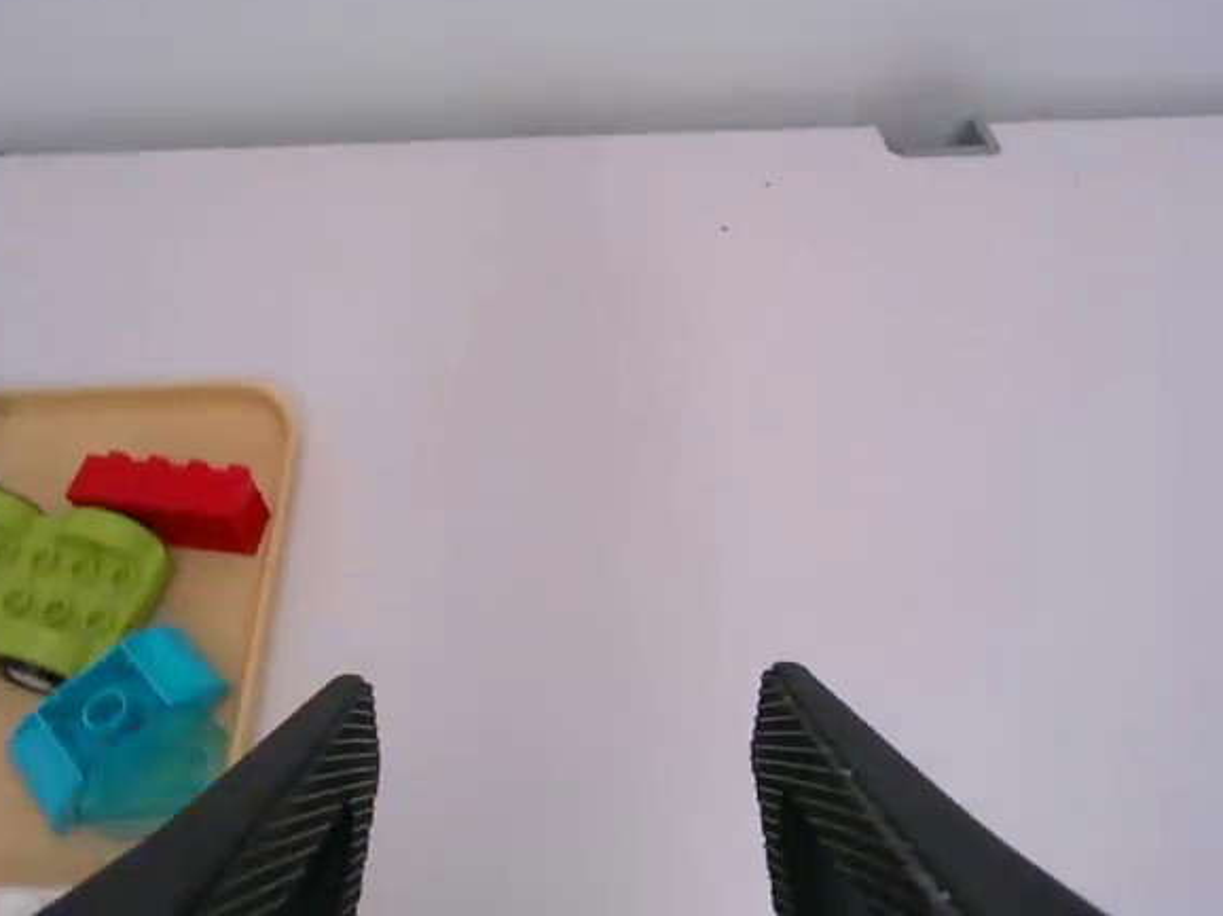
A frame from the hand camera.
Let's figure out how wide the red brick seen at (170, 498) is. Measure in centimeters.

about 3.0 cm

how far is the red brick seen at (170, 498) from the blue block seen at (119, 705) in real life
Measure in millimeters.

about 72 mm

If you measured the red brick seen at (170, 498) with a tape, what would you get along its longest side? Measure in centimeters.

about 7.0 cm

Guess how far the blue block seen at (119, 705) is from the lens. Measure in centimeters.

about 26.0 cm

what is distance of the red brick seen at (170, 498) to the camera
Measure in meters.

about 0.295 m

